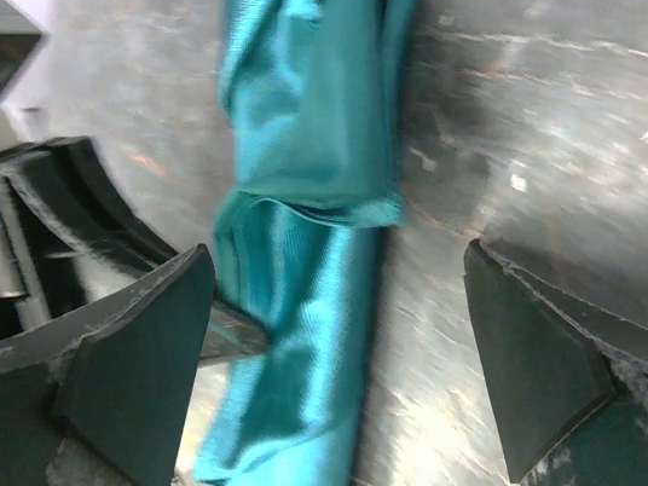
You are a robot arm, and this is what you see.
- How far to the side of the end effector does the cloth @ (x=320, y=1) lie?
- 6 mm left
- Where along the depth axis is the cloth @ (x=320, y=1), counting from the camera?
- Around 169 mm
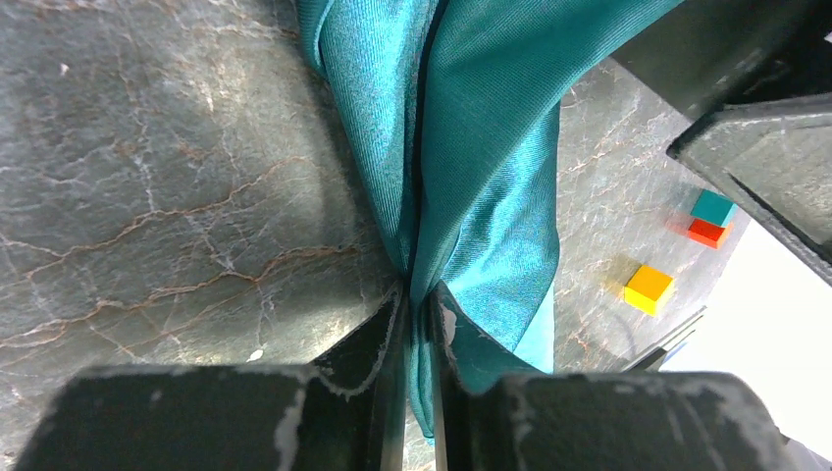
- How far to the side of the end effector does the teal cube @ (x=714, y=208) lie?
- 252 mm right
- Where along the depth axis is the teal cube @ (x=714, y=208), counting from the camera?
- Around 358 mm
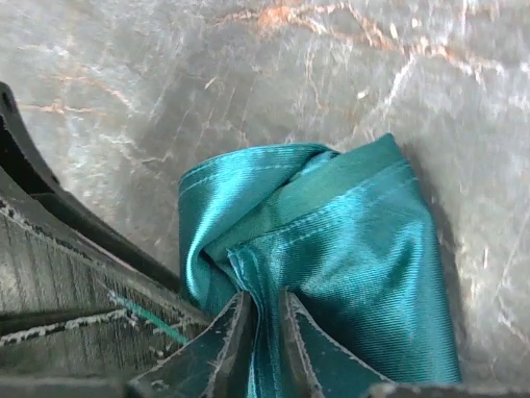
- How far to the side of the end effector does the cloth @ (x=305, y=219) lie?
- 13 mm right
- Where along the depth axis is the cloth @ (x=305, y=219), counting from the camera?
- Around 138 mm
